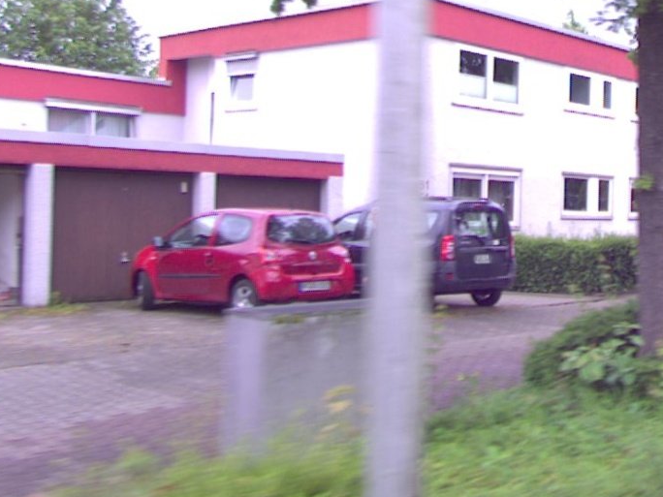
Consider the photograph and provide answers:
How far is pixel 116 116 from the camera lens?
1079 inches

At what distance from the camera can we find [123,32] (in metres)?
53.6

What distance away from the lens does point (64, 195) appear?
15858mm

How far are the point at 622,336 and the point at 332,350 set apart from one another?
472 cm

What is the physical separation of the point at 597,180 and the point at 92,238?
13702 mm

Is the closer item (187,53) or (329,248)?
(329,248)

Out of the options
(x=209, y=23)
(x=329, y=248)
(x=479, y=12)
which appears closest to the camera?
(x=329, y=248)

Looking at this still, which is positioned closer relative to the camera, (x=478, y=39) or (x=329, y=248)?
(x=329, y=248)

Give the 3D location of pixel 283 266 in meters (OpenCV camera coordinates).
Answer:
(-0.57, 0.23, 12.99)

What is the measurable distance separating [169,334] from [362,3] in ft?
38.1

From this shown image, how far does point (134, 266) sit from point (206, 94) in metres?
13.0

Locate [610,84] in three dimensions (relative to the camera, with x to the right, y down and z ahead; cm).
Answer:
(744, -423, 2500)

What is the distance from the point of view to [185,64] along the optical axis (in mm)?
27998

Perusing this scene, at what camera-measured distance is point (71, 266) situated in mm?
15866

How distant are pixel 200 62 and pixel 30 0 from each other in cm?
2777

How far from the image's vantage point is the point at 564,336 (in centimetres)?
697

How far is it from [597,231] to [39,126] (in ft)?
46.6

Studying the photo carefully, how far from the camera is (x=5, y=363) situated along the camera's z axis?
10.2 meters

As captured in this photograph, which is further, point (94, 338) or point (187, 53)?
point (187, 53)

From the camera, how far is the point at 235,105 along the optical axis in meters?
25.3

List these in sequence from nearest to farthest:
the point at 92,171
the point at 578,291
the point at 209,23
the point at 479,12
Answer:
the point at 578,291 < the point at 92,171 < the point at 479,12 < the point at 209,23

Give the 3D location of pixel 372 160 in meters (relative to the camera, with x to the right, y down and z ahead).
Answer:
(0.93, -1.86, 21.36)

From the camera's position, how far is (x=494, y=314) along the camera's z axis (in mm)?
13786
